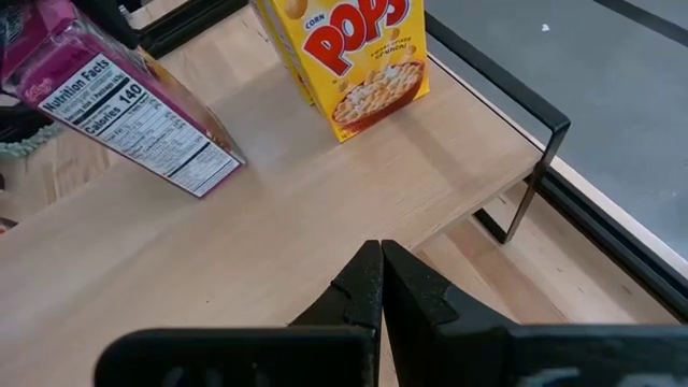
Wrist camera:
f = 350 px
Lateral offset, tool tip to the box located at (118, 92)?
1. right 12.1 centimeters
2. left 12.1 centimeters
2. left 12.1 centimeters
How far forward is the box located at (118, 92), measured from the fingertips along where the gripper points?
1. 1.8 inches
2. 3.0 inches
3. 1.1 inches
2. 3.0 inches
